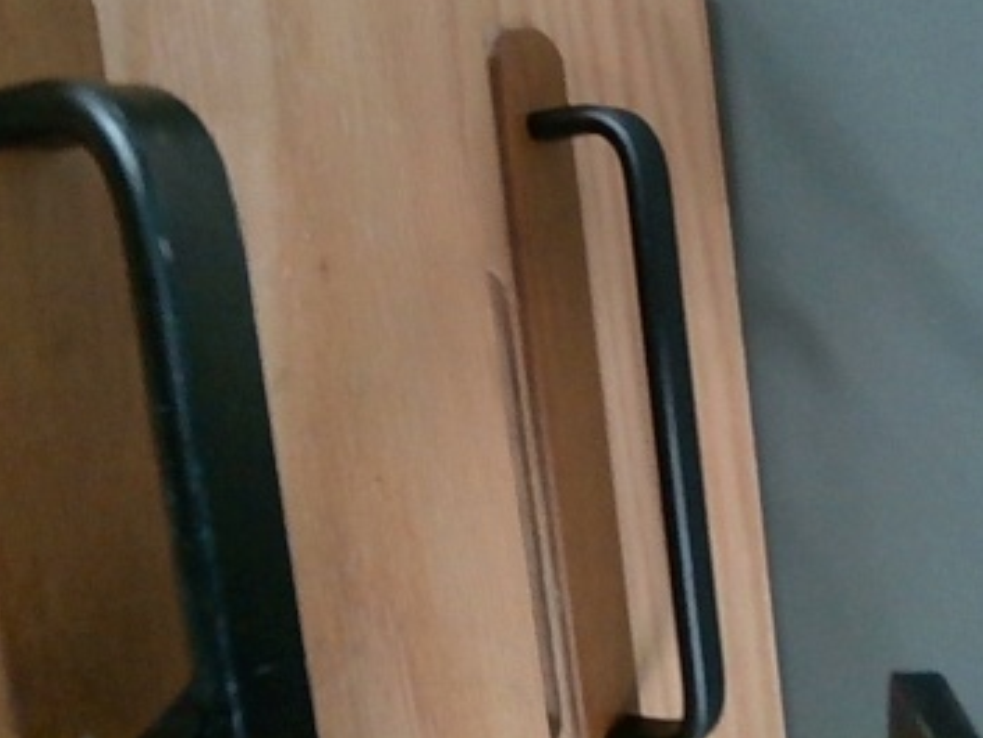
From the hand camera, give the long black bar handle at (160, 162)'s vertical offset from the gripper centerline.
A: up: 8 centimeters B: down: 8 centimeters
A
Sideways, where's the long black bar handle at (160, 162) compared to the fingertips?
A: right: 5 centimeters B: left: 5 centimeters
B
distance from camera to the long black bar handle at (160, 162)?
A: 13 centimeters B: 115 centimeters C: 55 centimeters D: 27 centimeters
A
